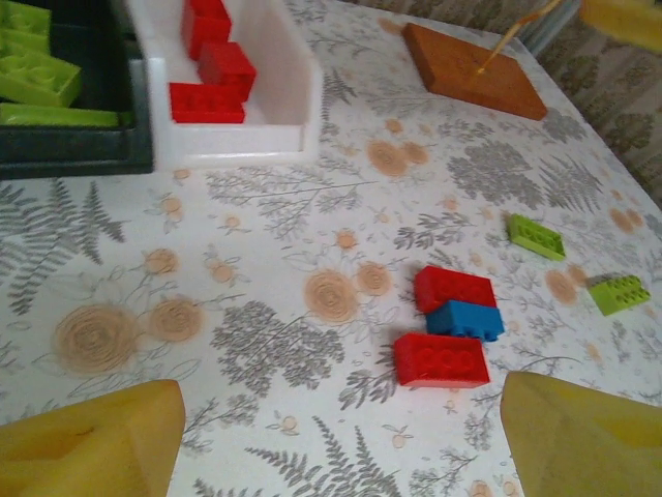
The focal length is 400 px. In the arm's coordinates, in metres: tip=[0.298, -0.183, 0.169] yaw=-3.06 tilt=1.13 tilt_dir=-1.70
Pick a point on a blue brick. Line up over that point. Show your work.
Blue brick: at (458, 318)
Where the gripper would land: (223, 475)
Offset right in the image ~ 0.145 m
Offset up in the image ~ 0.102 m
Image right, in the arm's axes = (cos(yaw), sin(yaw)) = (cos(-3.06), sin(-3.06)) = (-0.997, -0.082)
Image up, in the arm's axes = (-sin(yaw), cos(yaw)) = (0.082, -0.997)
Move = offset right * image right + offset up * image up = 0.145 * (-0.997, -0.082) + 0.102 * (0.082, -0.997) = (-0.136, -0.114) m
New position = tip + move = (0.298, -0.183) + (-0.136, -0.114) = (0.162, -0.297) m
Length of the move = sqrt((-0.136)**2 + (-0.114)**2) = 0.177 m
Lined up before moving (within 0.02 m)? 0.177 >= 0.02, so no
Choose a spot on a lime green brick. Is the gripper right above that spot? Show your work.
Lime green brick: at (528, 233)
Where the gripper would land: (223, 475)
Offset right in the image ~ 0.273 m
Offset up in the image ~ 0.230 m
Image right, in the arm's axes = (cos(yaw), sin(yaw)) = (cos(-3.06), sin(-3.06)) = (-0.997, -0.082)
Image up, in the arm's axes = (-sin(yaw), cos(yaw)) = (0.082, -0.997)
Move = offset right * image right + offset up * image up = 0.273 * (-0.997, -0.082) + 0.230 * (0.082, -0.997) = (-0.253, -0.252) m
New position = tip + move = (0.298, -0.183) + (-0.253, -0.252) = (0.045, -0.435) m
Length of the move = sqrt((-0.253)**2 + (-0.252)**2) = 0.357 m
Lined up (within 0.02 m)? 0.357 >= 0.02, so no
